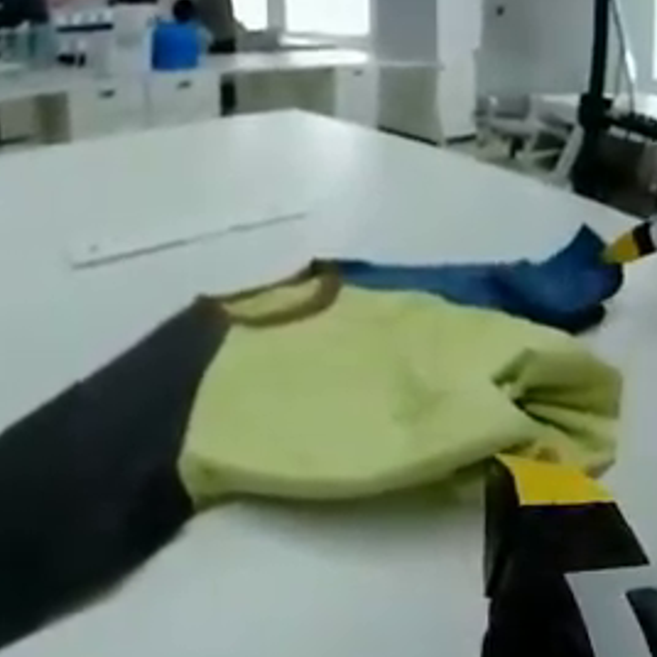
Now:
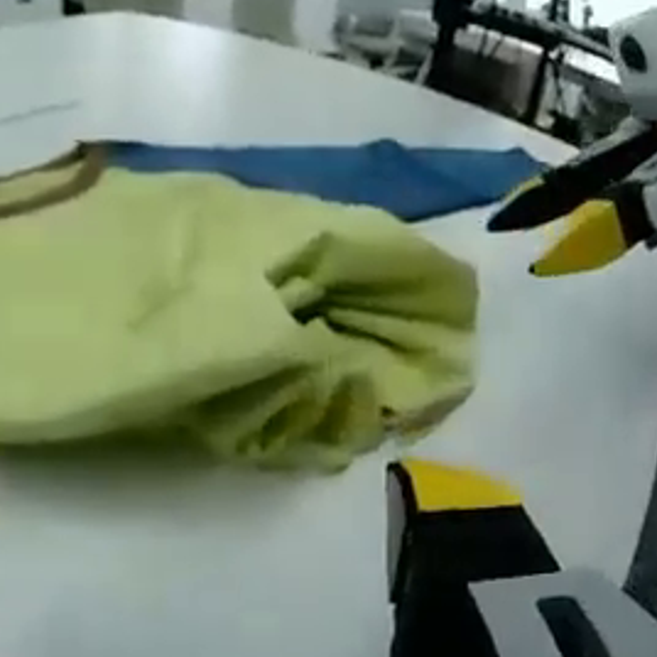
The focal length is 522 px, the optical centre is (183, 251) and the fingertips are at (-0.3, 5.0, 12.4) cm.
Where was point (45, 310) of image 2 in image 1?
[330, 404]
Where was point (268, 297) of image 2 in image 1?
[497, 397]
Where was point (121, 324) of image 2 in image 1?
[388, 414]
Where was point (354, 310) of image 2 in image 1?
[543, 404]
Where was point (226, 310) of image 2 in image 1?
[466, 405]
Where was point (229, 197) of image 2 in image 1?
[443, 313]
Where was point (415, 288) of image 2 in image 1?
[583, 388]
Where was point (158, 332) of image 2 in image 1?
[417, 420]
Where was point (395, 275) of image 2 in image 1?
[572, 380]
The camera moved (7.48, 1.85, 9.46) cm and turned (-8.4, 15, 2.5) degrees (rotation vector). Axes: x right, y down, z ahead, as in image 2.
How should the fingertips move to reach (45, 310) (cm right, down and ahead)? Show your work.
Match in image 1: (330, 404)
Lens distortion: too large to triangulate
Depth by eye ≈ 23.2 cm
Right of the camera ≈ -6.3 cm
Down from the camera ≈ 2.7 cm
From the fingertips = (right, down, depth) − fingertips = (-6.3, 2.7, 23.2) − (-0.3, 5.0, 12.4) = (-6.0, -2.3, 10.8) cm
Between the fingers? no
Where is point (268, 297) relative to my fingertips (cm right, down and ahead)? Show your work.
Match in image 1: (497, 397)
Lens distortion: too large to triangulate
Depth by eye ≈ 17.8 cm
Right of the camera = (x − centre x) × depth / focal length = (268 − 183) × 17.8 / 522 = 2.9 cm
Down from the camera = (y − centre y) × depth / focal length = (297 − 251) × 17.8 / 522 = 1.6 cm
From the fingertips = (right, down, depth) − fingertips = (2.9, 1.6, 17.8) − (-0.3, 5.0, 12.4) = (3.2, -3.4, 5.4) cm
Between the fingers? no
